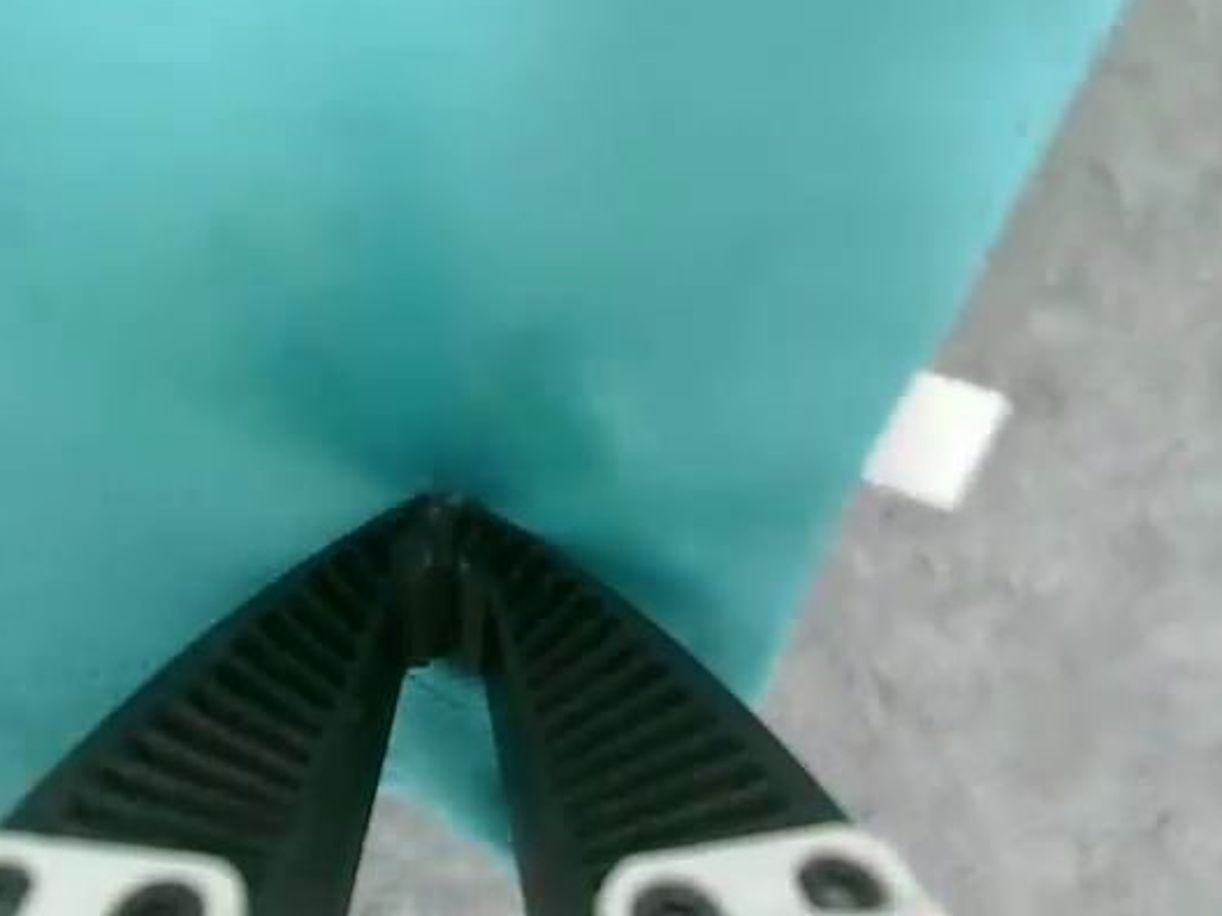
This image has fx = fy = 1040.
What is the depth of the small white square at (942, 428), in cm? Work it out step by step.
Physical size ≈ 2.0 cm
Endpoints: (905, 497), (967, 383)
Size in the image = √((967 − 905)² + (497 − 383)²) = 130 px
Distance from the camera = focal length × physical size / size in the image = 1040 × 2.0 / 130 = 16.0 cm
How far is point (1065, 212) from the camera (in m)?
0.159
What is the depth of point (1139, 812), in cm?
18.9
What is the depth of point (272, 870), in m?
0.078
